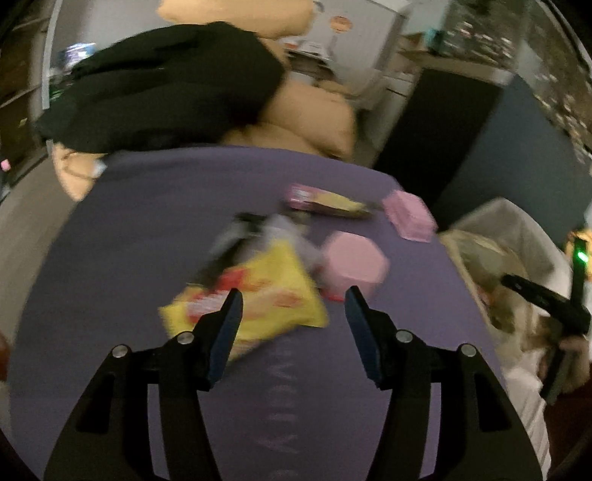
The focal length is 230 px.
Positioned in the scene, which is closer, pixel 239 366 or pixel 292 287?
pixel 239 366

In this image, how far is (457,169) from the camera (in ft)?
1.327

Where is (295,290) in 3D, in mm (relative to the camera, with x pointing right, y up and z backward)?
(-1, -41, -187)

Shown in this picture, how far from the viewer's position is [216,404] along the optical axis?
0.121 metres

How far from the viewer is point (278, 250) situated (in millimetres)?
199

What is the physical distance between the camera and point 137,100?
0.273m

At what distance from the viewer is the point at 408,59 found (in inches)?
88.54

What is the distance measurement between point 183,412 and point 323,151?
1.746 ft

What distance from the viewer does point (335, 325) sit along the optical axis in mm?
191

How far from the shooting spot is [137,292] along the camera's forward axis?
0.524 feet

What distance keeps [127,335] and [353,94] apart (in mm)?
2234

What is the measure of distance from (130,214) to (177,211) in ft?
0.191

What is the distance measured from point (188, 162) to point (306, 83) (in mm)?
2467

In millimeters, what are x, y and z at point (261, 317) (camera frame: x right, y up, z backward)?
(-26, -56, -163)

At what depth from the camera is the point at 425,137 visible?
1.794ft

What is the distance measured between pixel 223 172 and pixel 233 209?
3.18 inches

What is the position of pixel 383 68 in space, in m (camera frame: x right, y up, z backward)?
(1.369, 2.656, -2.680)

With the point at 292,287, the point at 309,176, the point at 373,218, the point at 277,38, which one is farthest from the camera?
the point at 277,38

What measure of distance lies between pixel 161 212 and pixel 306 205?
0.563 ft

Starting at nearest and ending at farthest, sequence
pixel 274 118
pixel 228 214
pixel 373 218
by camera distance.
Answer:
pixel 228 214 < pixel 373 218 < pixel 274 118

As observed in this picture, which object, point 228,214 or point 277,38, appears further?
point 277,38

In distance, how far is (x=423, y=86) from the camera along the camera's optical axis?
0.558 m

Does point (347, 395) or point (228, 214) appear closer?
point (347, 395)
